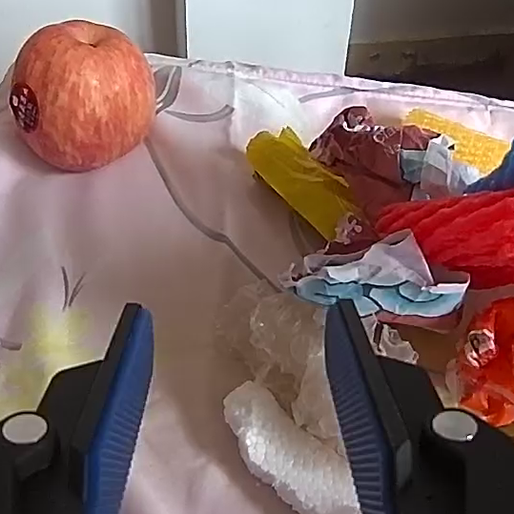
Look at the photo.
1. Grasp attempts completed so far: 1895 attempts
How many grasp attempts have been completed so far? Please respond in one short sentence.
A total of 1895 grasp attempts have been completed so far.
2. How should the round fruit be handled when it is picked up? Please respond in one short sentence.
It should be gripped gently around its sides to avoid bruising it.
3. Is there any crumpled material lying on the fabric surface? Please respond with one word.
Yes
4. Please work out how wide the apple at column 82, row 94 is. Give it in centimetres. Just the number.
7.9
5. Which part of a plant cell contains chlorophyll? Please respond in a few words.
The chloroplasts
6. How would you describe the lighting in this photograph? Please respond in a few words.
Fairly bright, with soft shadows
